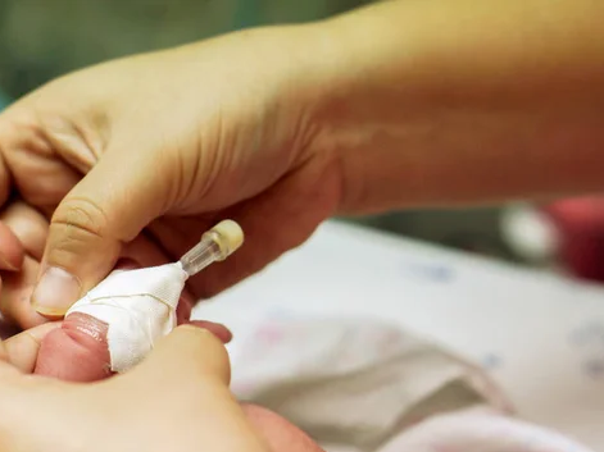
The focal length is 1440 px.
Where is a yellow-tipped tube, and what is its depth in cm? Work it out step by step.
Location: (213, 247)
Edges: (182, 269), (240, 227)
Apparent size = sqrt((240 - 182)**2 + (269 - 227)**2) = 72 px
Real size ~ 2.2 cm
Depth = focal length * real size / apparent size = 1440 * 2.2 / 72 = 44.0 cm
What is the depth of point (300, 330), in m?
0.590
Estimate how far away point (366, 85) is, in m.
0.514
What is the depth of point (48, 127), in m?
0.476
